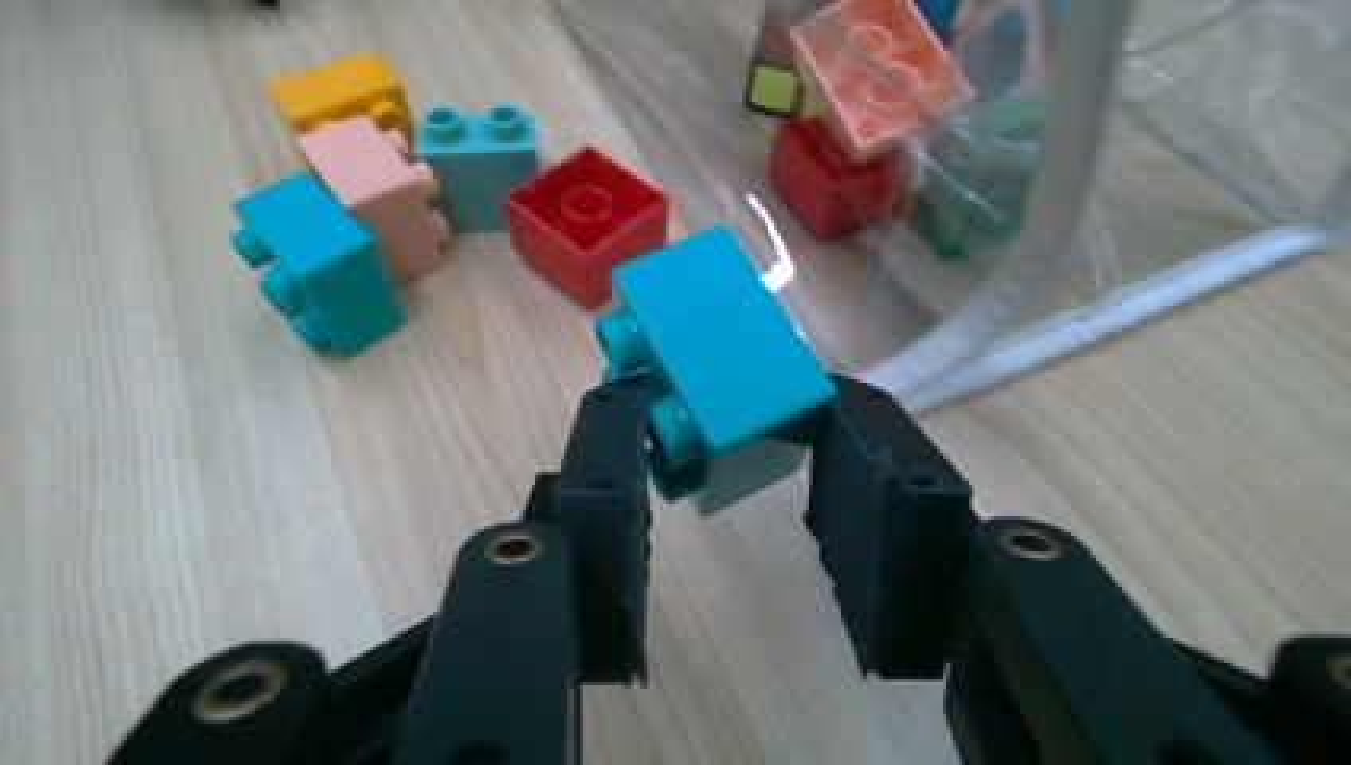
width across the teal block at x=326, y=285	0.027 metres.
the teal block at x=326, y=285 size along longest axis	0.043 metres.
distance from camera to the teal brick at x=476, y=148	0.181 metres.
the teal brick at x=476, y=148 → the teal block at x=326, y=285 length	0.054 metres.
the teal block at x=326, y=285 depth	0.156 metres.
